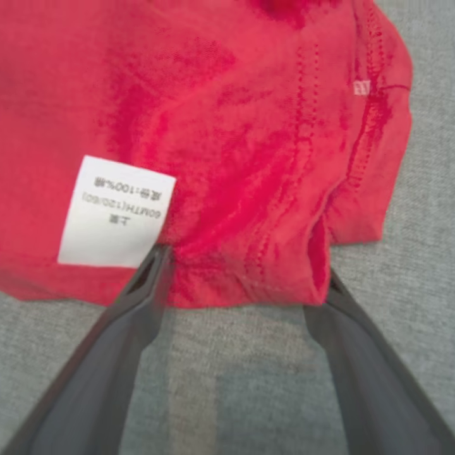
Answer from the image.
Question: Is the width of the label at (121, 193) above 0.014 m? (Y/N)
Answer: Y

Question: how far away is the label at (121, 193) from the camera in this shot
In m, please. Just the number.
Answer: 0.09

